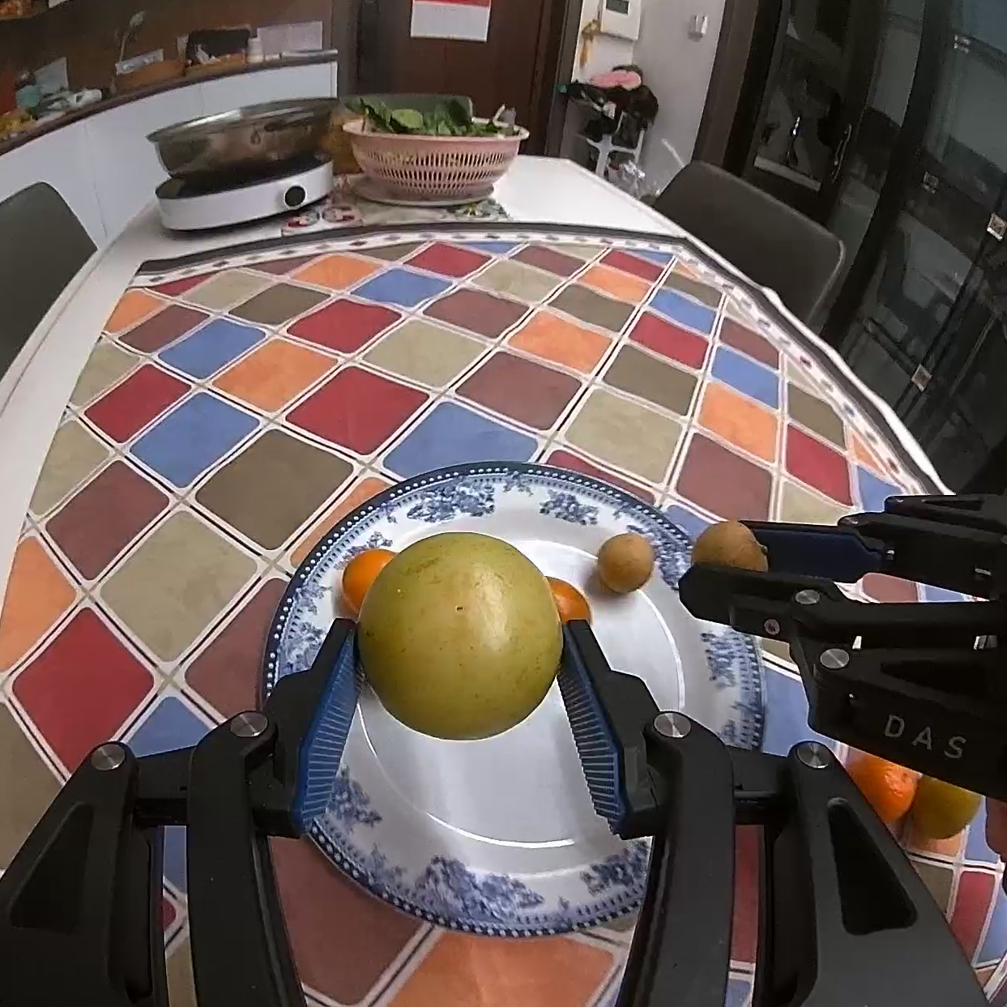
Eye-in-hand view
If detections are sorted by top-left-origin y in descending order, which comes first, the hotpot cooker or the large yellow-green round fruit at (x=459, y=635)?
The large yellow-green round fruit
Suppose the hotpot cooker got nudged directly toward the large yellow-green round fruit at (x=459, y=635). Would it move to the left or right in the image?
Right
The hotpot cooker sits toward which compass direction, west or east, if this photo was taken with the camera level and looking south?
East
Pulling a blind down over this picture from the top, which disappears first: the large yellow-green round fruit at (x=459, y=635) or the hotpot cooker?
The hotpot cooker
